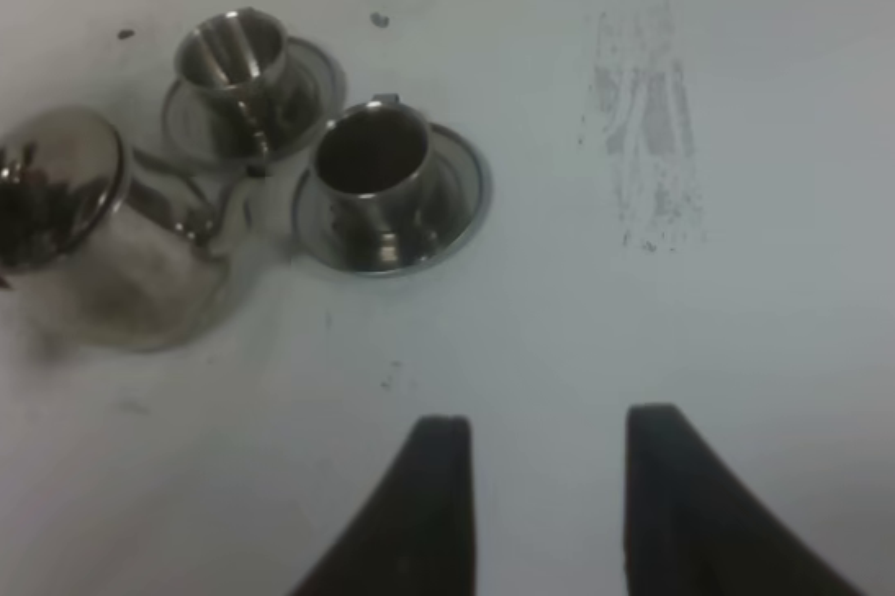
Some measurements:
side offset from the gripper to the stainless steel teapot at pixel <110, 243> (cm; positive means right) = -16
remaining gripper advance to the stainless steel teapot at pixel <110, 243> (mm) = 257
